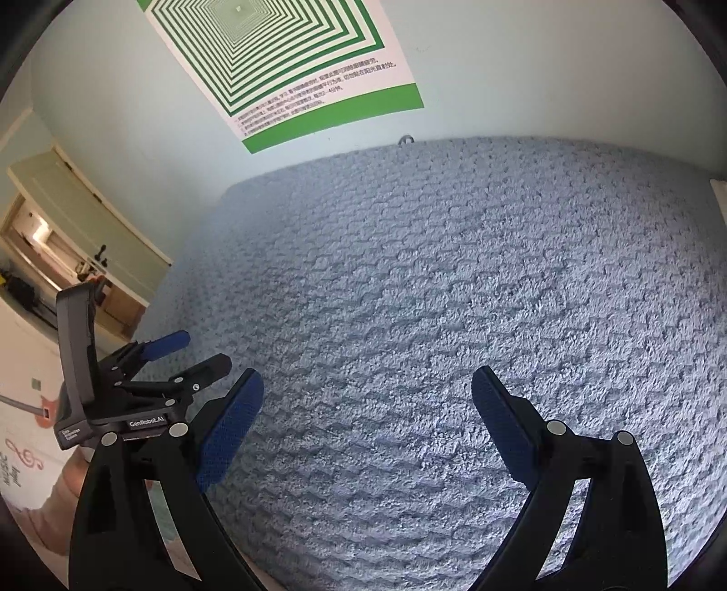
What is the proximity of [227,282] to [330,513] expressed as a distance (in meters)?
0.402

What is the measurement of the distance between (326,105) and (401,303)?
44.3 centimetres

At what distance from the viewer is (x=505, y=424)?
0.080 meters

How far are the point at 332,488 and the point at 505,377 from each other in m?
0.171

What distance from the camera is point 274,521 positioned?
0.634 ft

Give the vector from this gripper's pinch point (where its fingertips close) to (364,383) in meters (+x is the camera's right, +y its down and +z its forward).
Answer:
(-0.005, 0.041, 0.112)

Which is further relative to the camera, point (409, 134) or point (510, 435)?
point (409, 134)

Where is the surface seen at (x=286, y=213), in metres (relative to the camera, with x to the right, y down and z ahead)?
(-0.152, -0.154, 0.485)

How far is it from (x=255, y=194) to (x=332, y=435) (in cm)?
61.0

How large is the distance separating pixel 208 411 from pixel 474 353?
7.68 inches

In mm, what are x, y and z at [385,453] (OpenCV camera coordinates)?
(14, 126, 199)

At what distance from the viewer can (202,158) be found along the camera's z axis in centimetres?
65.8

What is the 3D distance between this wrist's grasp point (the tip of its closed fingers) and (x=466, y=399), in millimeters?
109

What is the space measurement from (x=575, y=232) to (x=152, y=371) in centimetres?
70.7

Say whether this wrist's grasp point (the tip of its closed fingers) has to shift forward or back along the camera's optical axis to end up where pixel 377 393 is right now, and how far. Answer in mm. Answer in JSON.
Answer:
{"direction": "forward", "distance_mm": 101}

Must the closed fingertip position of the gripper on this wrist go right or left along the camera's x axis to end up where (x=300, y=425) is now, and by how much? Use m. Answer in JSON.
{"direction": "left", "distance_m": 0.067}

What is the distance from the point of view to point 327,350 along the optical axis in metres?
0.278

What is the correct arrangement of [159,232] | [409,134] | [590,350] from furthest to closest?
[159,232], [409,134], [590,350]

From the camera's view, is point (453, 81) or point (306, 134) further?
point (306, 134)

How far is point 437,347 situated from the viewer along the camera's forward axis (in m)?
0.231

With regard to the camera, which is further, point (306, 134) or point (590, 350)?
point (306, 134)

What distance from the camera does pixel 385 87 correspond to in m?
0.388

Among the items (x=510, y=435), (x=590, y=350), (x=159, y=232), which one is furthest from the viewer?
(x=159, y=232)

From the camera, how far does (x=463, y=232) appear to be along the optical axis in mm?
286

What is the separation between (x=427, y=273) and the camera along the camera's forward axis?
0.910 ft

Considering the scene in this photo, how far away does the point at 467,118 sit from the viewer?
1.265 feet

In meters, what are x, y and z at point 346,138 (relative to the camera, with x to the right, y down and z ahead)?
(-0.046, -0.331, 0.517)
